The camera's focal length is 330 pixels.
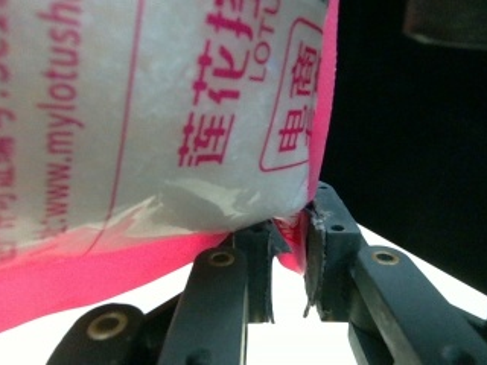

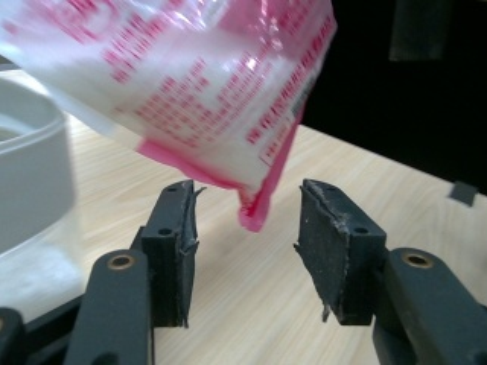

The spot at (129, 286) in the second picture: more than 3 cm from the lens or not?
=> Yes.
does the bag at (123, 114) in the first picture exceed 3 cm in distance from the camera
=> Yes.
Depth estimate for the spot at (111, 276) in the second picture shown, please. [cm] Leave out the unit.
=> 6.3
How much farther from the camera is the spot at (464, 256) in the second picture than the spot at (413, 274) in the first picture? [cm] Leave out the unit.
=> 19.2
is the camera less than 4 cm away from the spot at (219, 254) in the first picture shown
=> No.
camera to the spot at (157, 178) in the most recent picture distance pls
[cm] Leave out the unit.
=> 27.5
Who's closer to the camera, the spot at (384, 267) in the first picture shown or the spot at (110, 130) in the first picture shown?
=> spot at (110, 130) in the first picture shown
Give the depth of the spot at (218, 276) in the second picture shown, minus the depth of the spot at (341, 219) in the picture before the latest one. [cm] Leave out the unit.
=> 11.7
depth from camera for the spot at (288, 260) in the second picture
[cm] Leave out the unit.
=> 22.1
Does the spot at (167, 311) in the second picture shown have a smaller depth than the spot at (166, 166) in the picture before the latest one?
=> No.
